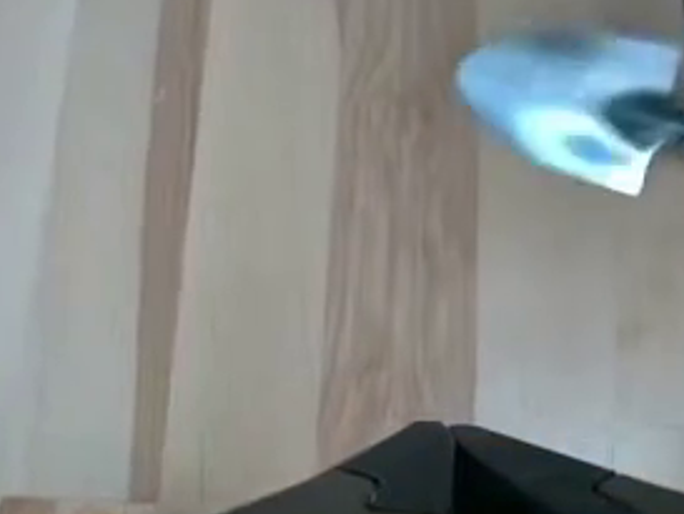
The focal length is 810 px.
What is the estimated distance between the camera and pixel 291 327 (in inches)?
9.60

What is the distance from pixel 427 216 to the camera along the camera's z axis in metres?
0.257

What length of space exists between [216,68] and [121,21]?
0.116 ft

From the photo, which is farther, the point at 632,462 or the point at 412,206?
the point at 412,206

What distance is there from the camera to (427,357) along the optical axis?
24.2cm

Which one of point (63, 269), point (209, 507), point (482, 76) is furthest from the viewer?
point (482, 76)

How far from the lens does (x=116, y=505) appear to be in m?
0.226

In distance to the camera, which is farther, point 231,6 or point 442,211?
point 231,6

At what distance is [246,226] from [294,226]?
15 millimetres

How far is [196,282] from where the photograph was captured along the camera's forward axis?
0.811 feet

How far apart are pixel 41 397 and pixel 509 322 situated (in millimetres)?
139

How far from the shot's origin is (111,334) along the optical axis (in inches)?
9.49

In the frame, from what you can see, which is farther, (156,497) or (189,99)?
(189,99)

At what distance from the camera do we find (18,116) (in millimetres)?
262

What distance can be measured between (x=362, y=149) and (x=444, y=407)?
0.086 m

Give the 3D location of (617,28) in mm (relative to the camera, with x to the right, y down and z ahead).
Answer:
(94, -77, 281)

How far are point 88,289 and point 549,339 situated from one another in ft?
0.457

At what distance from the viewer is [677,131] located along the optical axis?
263mm

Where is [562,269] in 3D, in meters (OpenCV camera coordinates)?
(0.069, 0.004, 0.253)

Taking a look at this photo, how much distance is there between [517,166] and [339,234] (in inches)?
2.44

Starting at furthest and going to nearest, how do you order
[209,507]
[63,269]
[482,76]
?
[482,76], [63,269], [209,507]

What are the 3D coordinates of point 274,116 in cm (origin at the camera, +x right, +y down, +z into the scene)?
(-2.1, -4.4, 26.5)

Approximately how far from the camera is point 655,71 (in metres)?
0.265
